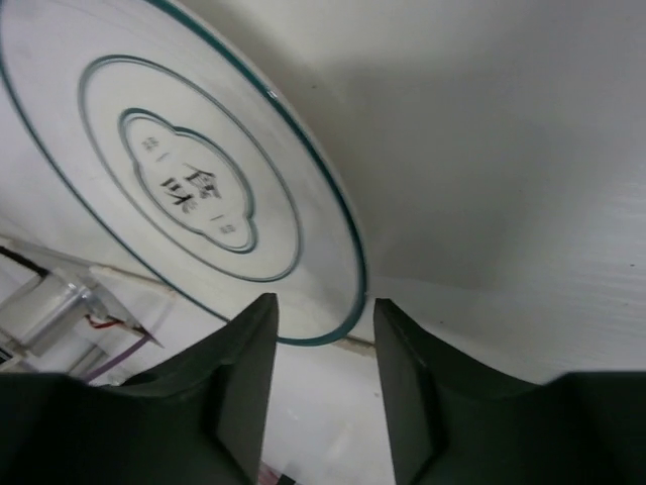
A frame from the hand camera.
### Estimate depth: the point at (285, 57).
10.8 centimetres

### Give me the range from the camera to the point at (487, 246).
12.0 centimetres

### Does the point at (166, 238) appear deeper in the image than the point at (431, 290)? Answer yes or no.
Yes

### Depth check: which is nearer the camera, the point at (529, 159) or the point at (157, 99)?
The point at (529, 159)

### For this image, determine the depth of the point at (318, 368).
24.9 centimetres

